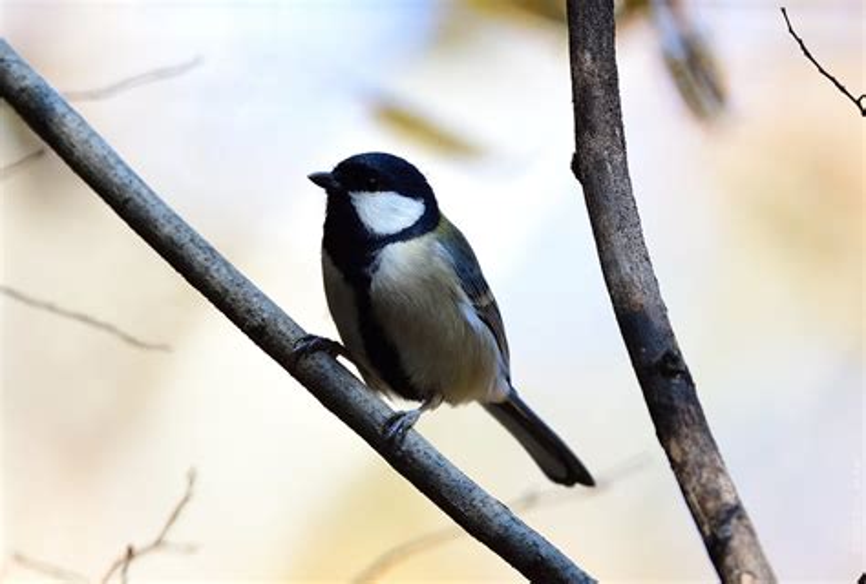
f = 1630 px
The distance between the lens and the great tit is 49 cm.
